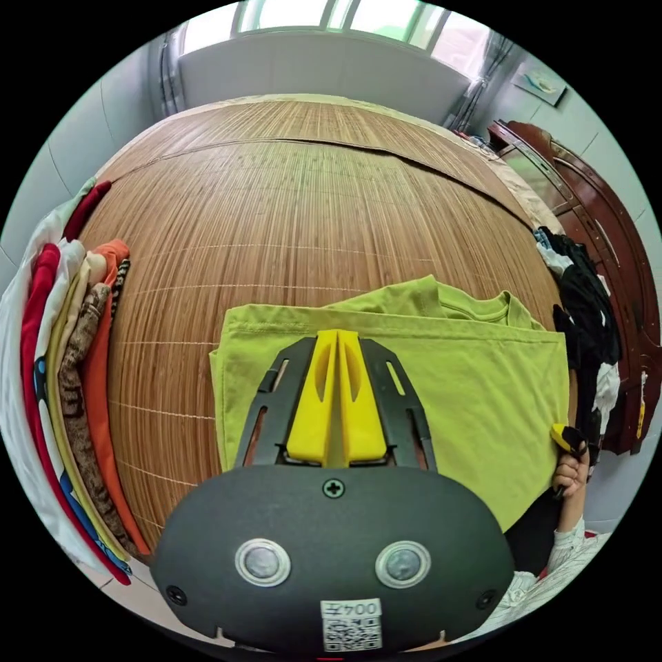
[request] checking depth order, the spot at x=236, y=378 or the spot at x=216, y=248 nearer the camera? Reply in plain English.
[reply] The spot at x=236, y=378 is in front.
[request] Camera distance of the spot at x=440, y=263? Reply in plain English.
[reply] It's 29.4 centimeters away.
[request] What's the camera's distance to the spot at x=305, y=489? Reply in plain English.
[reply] 4.6 centimeters or so.
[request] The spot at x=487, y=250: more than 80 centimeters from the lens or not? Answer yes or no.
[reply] No
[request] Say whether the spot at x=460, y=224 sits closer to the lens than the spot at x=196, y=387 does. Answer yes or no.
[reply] No
